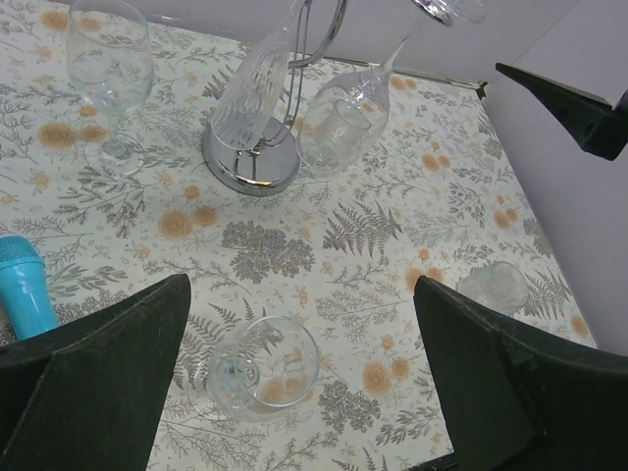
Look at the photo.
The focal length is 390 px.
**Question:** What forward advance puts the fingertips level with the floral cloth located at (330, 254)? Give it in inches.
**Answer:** ~10.1 in

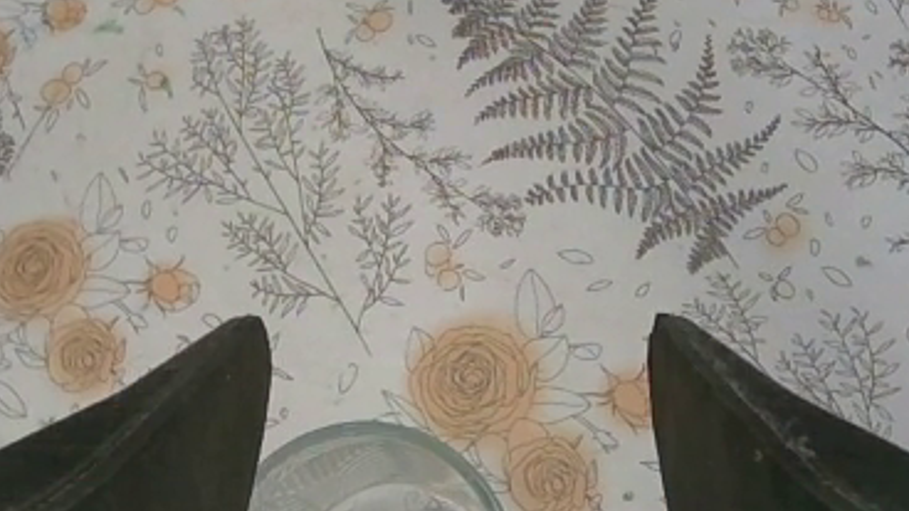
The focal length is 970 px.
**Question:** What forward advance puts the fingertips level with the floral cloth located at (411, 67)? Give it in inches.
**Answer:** ~8.3 in

